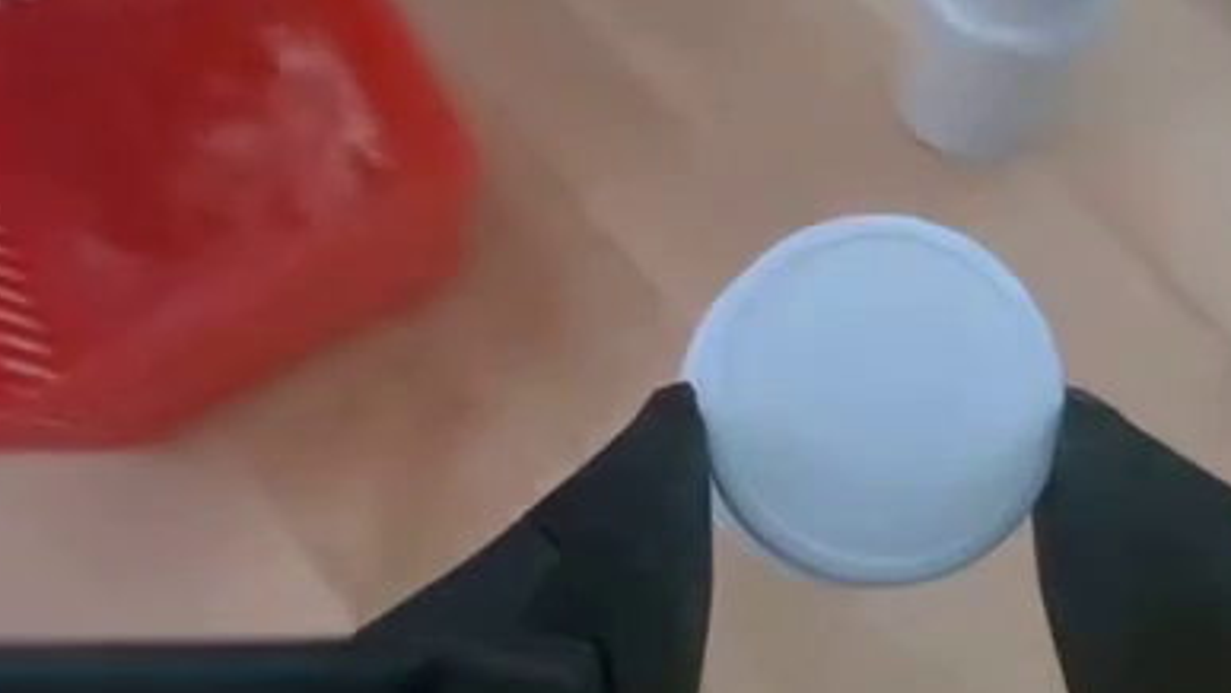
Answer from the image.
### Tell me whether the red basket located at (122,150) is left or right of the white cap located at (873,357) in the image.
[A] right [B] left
[B]

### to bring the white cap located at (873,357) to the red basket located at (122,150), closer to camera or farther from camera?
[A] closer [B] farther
[B]

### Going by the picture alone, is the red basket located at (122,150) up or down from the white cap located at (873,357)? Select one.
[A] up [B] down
[A]

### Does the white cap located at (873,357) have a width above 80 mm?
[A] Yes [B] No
[B]

